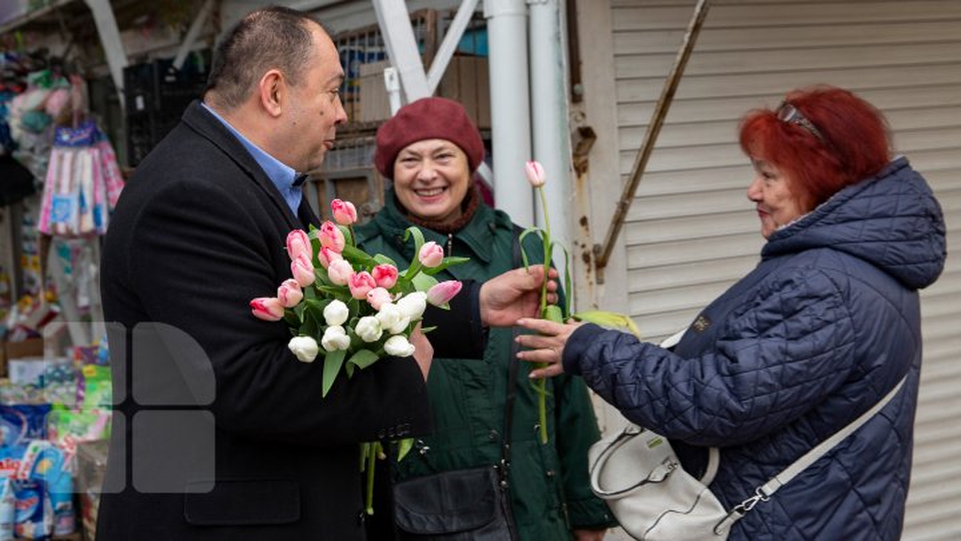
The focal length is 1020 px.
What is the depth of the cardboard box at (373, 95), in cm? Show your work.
Edges: (370, 62), (373, 122)
True size ≈ 24.2 cm
Apparent size = sqrt((373 - 370)^2 + (122 - 62)^2) = 60 px
Depth = focal length * true size / apparent size = 1020 * 24.2 / 60 = 411.4 cm
